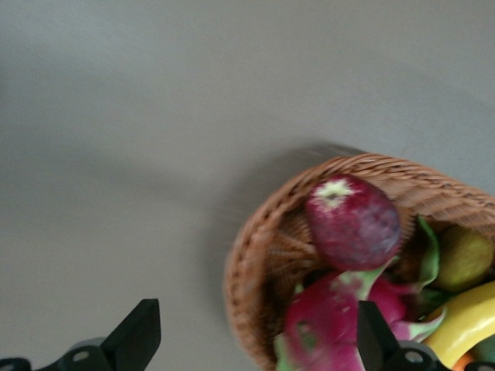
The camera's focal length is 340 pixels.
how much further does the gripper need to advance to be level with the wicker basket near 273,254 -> The wicker basket near 273,254: 15.6 cm.
